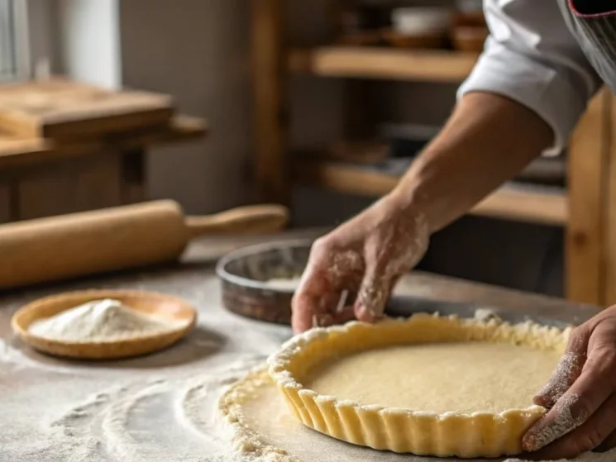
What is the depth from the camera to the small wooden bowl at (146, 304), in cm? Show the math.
Edge pixels: (11, 323), (196, 323)
Real span across the line of sight ≈ 28.5 cm
Span in the image = 196 - 11 = 185 px
Focal length ≈ 1120 px
Depth = focal length × real span / span in the image = 1120 × 28.5 / 185 = 172.5 cm
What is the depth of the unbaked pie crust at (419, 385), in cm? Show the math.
Edge pixels: (268, 365), (545, 384)
Real span across the line of sight ≈ 31.2 cm
Span in the image = √((545 - 268)² + (384 - 365)²) = 278 px
Depth = focal length × real span / span in the image = 1120 × 31.2 / 278 = 125.7 cm
